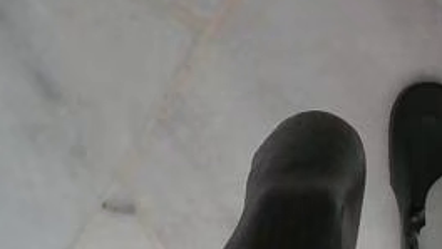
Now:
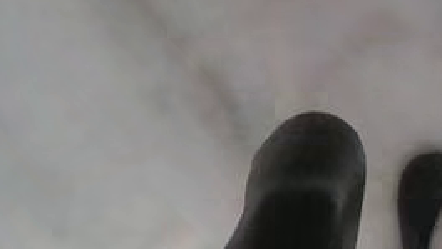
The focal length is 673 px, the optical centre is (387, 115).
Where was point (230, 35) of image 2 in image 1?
out of view
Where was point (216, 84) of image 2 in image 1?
out of view
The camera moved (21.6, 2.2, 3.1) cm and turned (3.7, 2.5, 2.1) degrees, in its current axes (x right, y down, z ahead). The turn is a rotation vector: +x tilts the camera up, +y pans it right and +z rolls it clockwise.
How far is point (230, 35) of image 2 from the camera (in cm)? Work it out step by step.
Same point in image 1: out of view, so can't triangulate
Depth by eye ≈ 58.5 cm
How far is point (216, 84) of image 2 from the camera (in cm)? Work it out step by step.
Same point in image 1: out of view, so can't triangulate
Depth by eye ≈ 58.6 cm
